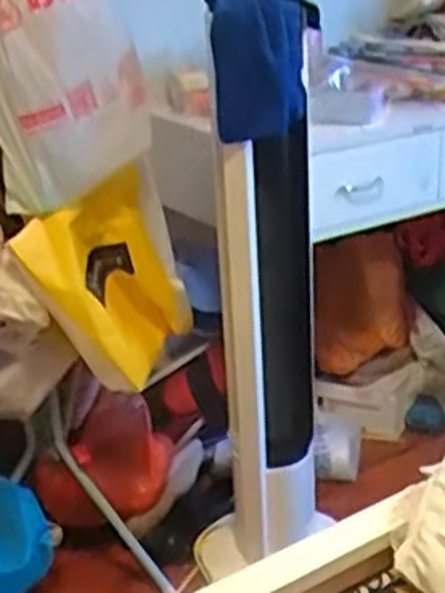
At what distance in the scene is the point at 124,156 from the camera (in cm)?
143.6

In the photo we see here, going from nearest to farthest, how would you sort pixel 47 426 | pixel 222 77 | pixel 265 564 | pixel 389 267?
pixel 265 564, pixel 222 77, pixel 47 426, pixel 389 267

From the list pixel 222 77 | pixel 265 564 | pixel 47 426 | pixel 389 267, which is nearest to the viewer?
pixel 265 564

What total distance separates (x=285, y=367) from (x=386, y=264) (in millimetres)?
600

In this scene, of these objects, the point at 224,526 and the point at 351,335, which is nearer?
the point at 224,526

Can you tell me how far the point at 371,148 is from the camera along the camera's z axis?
5.684ft

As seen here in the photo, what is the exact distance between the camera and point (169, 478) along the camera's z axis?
1.77 metres

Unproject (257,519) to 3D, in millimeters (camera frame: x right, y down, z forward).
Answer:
(68, 436, 1724)

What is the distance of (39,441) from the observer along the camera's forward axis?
1637 mm

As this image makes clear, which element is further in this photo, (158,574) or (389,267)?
(389,267)

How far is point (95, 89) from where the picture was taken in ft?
4.30

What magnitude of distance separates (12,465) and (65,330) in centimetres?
30.2

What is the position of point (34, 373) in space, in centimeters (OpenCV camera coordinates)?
(-31.4, 13.1, 152.5)

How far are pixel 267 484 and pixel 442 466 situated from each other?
627 mm

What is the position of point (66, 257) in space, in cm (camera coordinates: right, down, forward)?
(-24.1, -5.8, 143.1)

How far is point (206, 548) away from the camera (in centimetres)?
179.2

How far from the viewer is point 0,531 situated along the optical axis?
145.8 centimetres

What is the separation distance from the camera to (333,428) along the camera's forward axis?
2.01 m

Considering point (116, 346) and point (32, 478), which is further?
point (32, 478)

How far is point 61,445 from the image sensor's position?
1579 millimetres

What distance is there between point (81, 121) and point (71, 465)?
0.65 m

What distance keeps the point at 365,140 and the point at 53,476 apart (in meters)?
0.88

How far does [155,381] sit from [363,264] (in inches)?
21.60
